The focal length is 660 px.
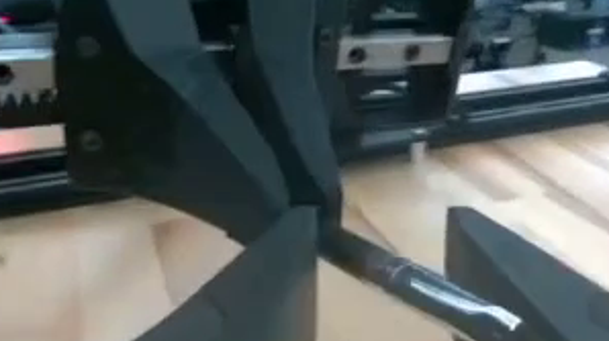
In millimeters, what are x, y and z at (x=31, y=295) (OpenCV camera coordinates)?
(-148, 67, 369)

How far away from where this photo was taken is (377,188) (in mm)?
481

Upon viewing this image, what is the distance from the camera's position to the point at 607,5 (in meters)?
4.365

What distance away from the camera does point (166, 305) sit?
359 mm

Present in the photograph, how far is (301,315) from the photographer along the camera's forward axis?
7.8 cm

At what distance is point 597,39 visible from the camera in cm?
398.5

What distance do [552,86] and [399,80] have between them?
1.555 feet

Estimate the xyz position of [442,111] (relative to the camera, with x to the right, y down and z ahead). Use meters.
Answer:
(0.047, -0.020, 0.225)

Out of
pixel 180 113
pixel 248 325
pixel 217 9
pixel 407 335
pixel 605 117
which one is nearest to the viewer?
pixel 248 325

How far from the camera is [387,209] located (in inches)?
17.78

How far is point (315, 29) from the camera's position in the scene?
0.181 meters

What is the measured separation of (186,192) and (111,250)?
0.283m

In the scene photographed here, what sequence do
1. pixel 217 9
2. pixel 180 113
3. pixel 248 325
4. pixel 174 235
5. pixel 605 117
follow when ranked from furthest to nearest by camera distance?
pixel 605 117 > pixel 174 235 > pixel 217 9 > pixel 180 113 > pixel 248 325

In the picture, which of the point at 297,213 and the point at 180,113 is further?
the point at 180,113

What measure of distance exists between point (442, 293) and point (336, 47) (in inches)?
4.43

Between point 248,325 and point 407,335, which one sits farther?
point 407,335

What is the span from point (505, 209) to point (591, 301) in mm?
391

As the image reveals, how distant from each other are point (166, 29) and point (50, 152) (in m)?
0.371

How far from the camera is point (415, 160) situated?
524 mm

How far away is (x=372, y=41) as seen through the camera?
20.6 cm

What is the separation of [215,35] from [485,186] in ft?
1.124

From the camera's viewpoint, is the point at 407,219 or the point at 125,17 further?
the point at 407,219

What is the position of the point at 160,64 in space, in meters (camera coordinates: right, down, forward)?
(-0.031, -0.023, 0.144)
